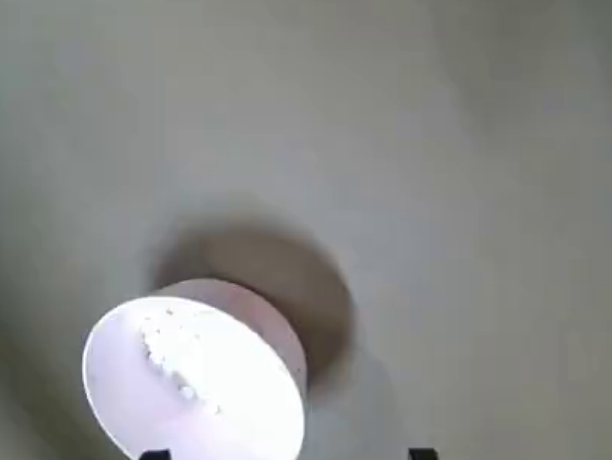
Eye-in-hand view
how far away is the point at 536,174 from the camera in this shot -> 24.9 cm
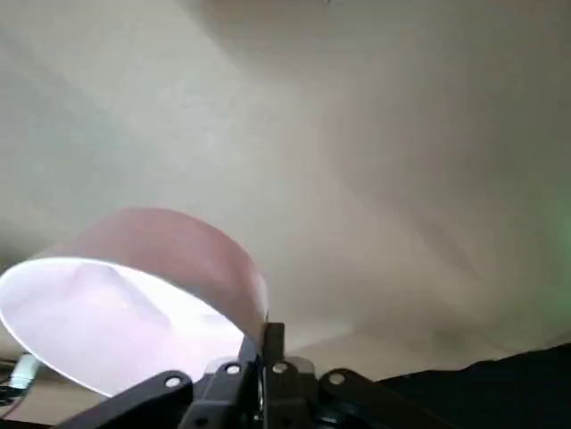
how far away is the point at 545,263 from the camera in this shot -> 42.2 cm
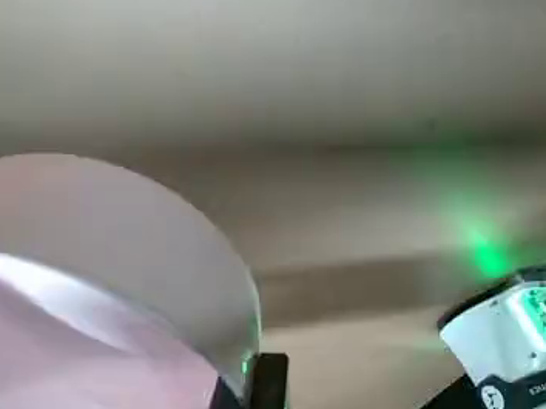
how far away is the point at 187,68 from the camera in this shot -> 31.1 cm
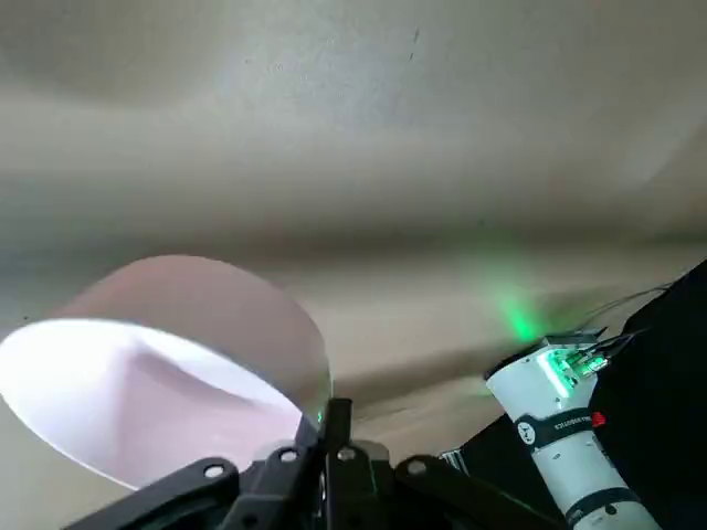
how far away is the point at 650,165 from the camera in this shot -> 41.2 cm
